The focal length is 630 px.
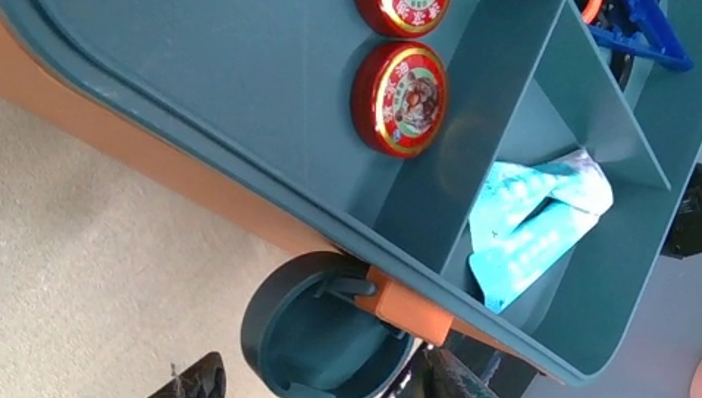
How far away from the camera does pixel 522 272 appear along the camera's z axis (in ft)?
0.64

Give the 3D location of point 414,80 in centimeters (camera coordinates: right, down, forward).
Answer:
(1.4, -2.6, 14.4)

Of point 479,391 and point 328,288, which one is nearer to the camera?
point 479,391

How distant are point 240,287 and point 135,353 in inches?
1.92

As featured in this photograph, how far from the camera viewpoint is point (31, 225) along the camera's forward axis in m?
0.20

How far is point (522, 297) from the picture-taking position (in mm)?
209

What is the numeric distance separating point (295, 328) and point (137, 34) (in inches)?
2.74

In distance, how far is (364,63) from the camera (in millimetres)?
139

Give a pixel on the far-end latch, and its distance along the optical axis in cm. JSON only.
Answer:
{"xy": [298, 326], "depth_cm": 14.1}

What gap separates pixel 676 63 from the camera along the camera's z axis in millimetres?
222

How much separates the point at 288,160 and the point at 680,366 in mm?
671

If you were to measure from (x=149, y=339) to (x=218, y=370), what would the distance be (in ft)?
0.38

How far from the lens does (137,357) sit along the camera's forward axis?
23.2cm

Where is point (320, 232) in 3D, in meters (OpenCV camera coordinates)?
(-0.005, 0.006, 0.111)

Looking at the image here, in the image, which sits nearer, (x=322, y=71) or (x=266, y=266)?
(x=322, y=71)

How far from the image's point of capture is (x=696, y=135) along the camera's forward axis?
220mm

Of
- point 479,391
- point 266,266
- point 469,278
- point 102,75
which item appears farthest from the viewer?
point 266,266

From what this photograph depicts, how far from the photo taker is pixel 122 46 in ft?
0.34
